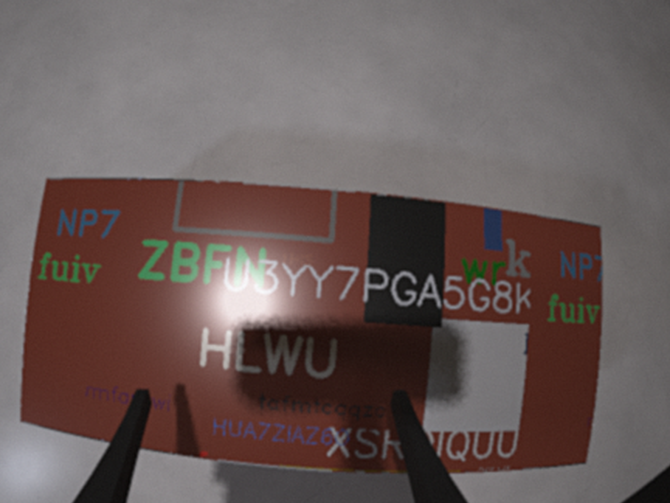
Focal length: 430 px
### Does point 372,199 sit beyond the 2.5 inches mark from the camera? (Y/N)
Y

### So how far away from us is the box @ 312,323 in this picture? Answer in inches. Round it. Write numbers in words.
five inches

### distance from the box @ 312,323 to point 372,199? Answer in inches. Round it. Write numbers in words.
two inches

### Give the range difference of point 576,469 relative to point 453,419. Answer in inches. Round it. Write numbers in words.
three inches

### Need depth of point 345,343 from the camera. Answer in inches. Round it. Write numbers in words.
five inches

### Tell me the distance from the camera to point 619,405. Answer in inches. Round it. Write numbers in words.
eight inches

### Is the camera closer to point 481,325 than to point 632,244? (Y/N)
Y

### how far is it point 632,244 to point 453,419
Answer in inches. Round it. Write numbers in words.
seven inches

